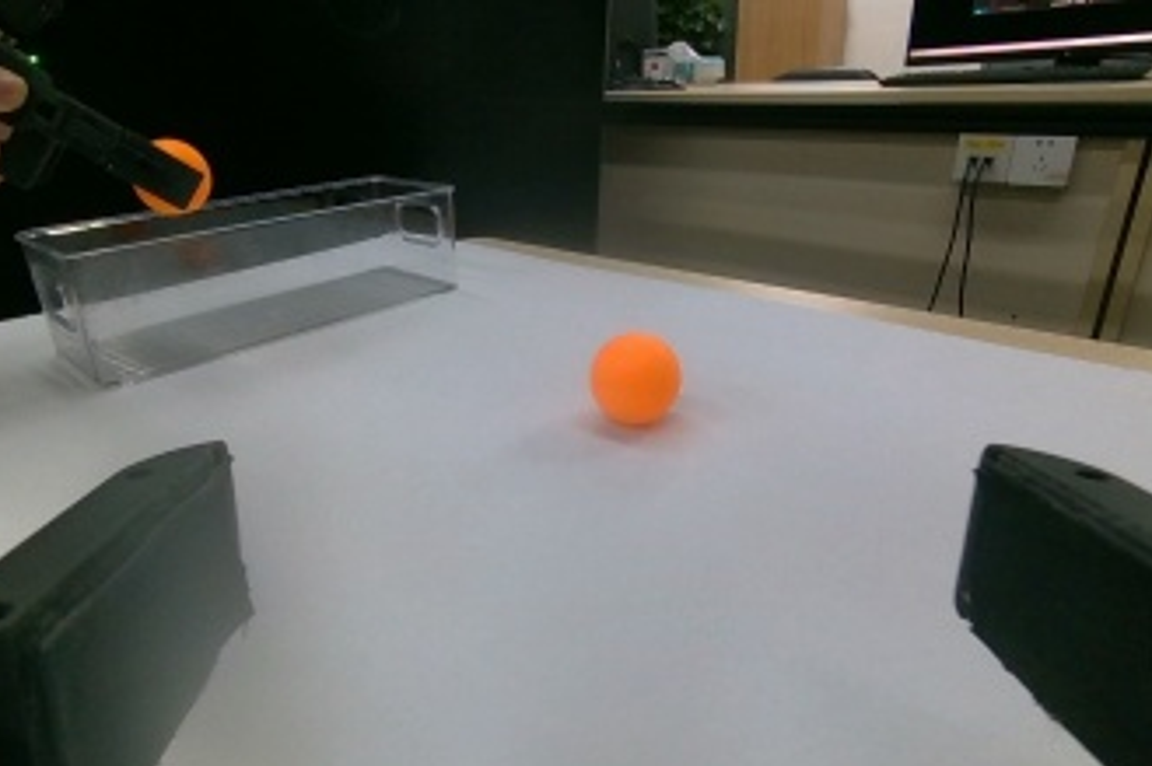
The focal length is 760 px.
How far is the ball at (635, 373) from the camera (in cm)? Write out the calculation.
Actual span ≈ 4.0 cm
Opposite edges: (635, 334), (635, 428)
Apparent span = 428 - 334 = 94 px
Distance = focal length × actual span / apparent span = 760 × 4.0 / 94 = 32.3 cm
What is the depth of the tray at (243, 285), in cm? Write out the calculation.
Actual span ≈ 25.6 cm
Opposite edges: (44, 312), (453, 248)
Apparent span = √((453 - 44)² + (312 - 248)²) = 414 px
Distance = focal length × actual span / apparent span = 760 × 25.6 / 414 = 47.0 cm
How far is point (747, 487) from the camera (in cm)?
28.4
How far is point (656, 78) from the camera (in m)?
2.111
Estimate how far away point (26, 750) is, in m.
0.053
